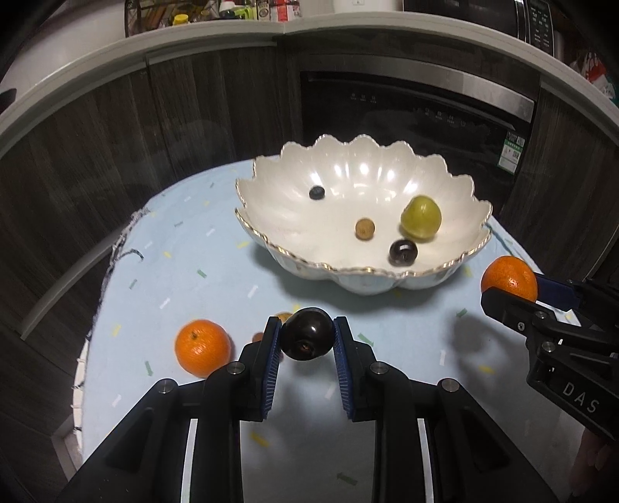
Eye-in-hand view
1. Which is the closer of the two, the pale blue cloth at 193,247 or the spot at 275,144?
pale blue cloth at 193,247
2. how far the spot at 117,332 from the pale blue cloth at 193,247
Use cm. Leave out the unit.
13.9
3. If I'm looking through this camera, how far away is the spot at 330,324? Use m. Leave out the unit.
0.111
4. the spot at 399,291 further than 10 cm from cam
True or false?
True
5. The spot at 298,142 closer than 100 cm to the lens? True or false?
True
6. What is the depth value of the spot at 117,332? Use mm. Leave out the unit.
183
